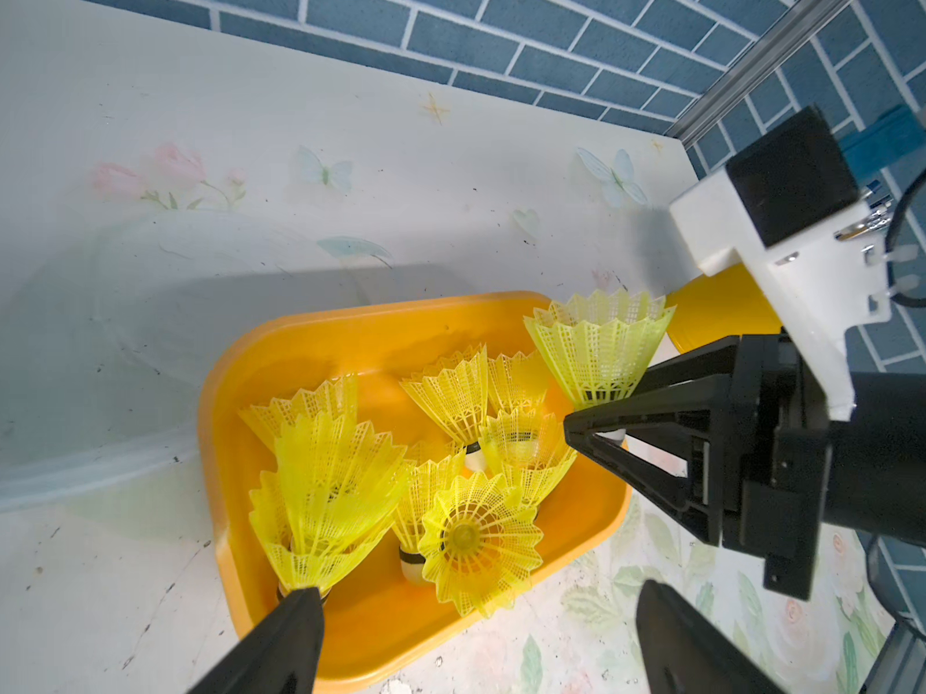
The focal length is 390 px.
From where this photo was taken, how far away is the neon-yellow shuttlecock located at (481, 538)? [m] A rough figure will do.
0.24 metres
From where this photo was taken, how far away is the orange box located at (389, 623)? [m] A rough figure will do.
0.20 metres
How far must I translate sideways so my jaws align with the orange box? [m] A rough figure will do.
0.05 metres to the left
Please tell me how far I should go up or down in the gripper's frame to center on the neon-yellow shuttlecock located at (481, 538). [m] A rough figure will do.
0.11 metres down
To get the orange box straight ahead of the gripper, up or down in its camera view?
Down
